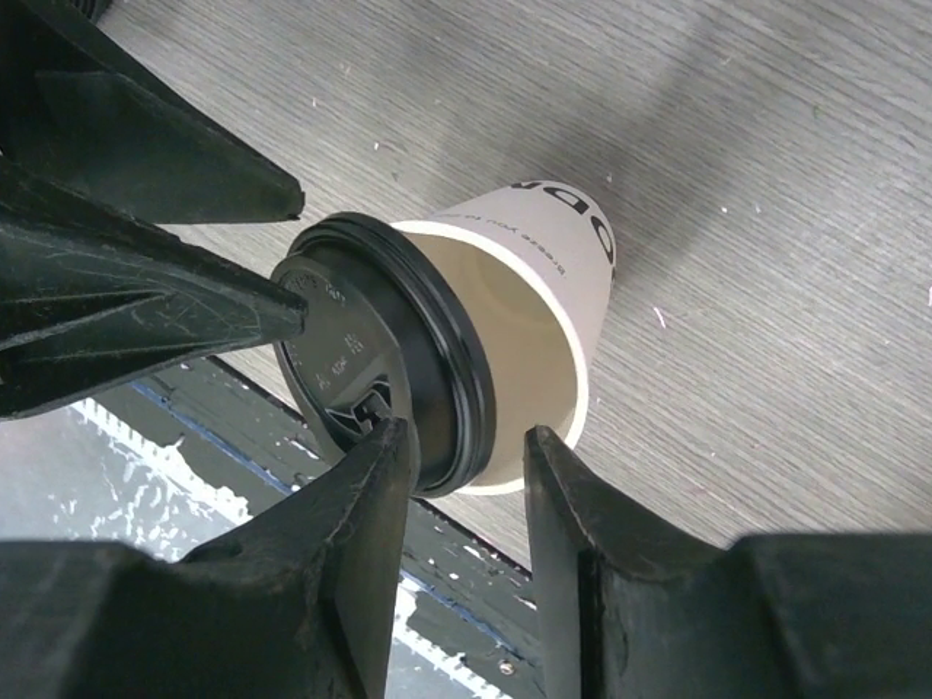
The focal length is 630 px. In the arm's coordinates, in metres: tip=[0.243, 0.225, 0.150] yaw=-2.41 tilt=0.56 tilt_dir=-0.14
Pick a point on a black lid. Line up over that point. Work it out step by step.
Black lid: pixel (383, 357)
Spot straight below the gripper: (486, 404)
Offset right in the image ≈ -0.025 m
Offset up in the image ≈ 0.013 m
Image right, in the arm's axes = (cos(yaw), sin(yaw)) = (cos(-2.41), sin(-2.41)) = (-0.744, -0.668)
Image up, in the arm's axes = (-sin(yaw), cos(yaw)) = (0.668, -0.744)
Move = offset right × image right + offset up × image up = -0.025 × (-0.744, -0.668) + 0.013 × (0.668, -0.744) = (0.027, 0.007) m
New position = tip + move = (0.243, 0.225) + (0.027, 0.007) = (0.270, 0.232) m
Distance to move = √(0.027² + 0.007²) = 0.028 m
Lined up to begin with (within 0.02 m)? 0.028 ≥ 0.02, so no
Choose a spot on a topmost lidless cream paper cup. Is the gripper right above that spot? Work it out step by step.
Topmost lidless cream paper cup: pixel (517, 246)
Spot straight below the gripper: (486, 404)
Offset right in the image ≈ 0.000 m
Offset up in the image ≈ 0.035 m
Image right, in the arm's axes = (cos(yaw), sin(yaw)) = (cos(-2.41), sin(-2.41)) = (-0.744, -0.668)
Image up, in the arm's axes = (-sin(yaw), cos(yaw)) = (0.668, -0.744)
Move = offset right × image right + offset up × image up = 0.000 × (-0.744, -0.668) + 0.035 × (0.668, -0.744) = (0.023, -0.026) m
New position = tip + move = (0.243, 0.225) + (0.023, -0.026) = (0.266, 0.199) m
Distance to move = √(0.023² + (-0.026)²) = 0.035 m
Lined up (within 0.02 m)? 0.035 ≥ 0.02, so no
